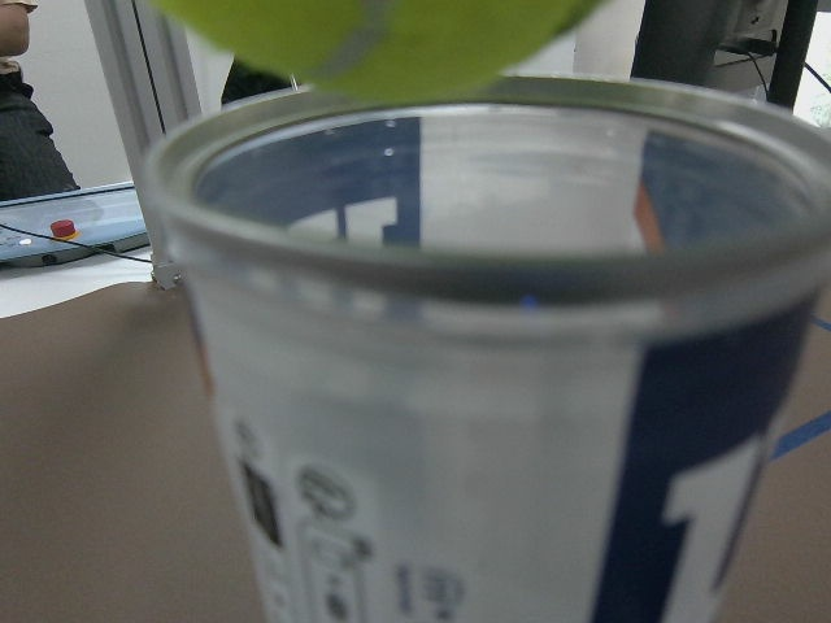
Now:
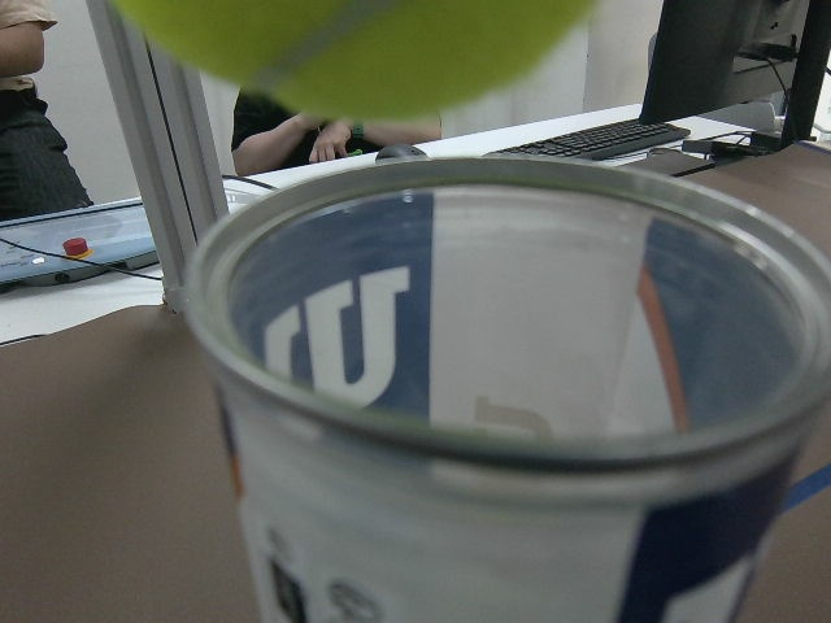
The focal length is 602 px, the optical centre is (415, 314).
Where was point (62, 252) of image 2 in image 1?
[50, 233]
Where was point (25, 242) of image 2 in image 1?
[11, 223]
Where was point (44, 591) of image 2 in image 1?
[37, 546]
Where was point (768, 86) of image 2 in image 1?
[747, 80]
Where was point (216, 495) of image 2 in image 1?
[203, 458]
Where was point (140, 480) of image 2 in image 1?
[130, 445]
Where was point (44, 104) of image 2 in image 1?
[30, 88]
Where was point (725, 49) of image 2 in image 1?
[706, 43]
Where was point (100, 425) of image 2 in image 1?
[90, 394]
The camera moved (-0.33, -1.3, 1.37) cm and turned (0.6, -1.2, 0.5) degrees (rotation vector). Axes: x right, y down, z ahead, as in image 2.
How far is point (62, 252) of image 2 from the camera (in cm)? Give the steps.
Same point in image 1: (50, 233)
Lens distortion: small
Without the rotation = (50, 233) rotated by (-0.6, 1.2, -0.5) degrees = (67, 243)
Shift in y = 243 - 252 = -9 px, too small to triangulate
Depth by eye ≈ 82.6 cm
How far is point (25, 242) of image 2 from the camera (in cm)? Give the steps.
Same point in image 1: (11, 223)
Lens distortion: small
Without the rotation = (11, 223) rotated by (-0.6, 1.2, -0.5) degrees = (29, 234)
Shift in y = 234 - 242 = -8 px, too small to triangulate
Depth by eye ≈ 87.5 cm
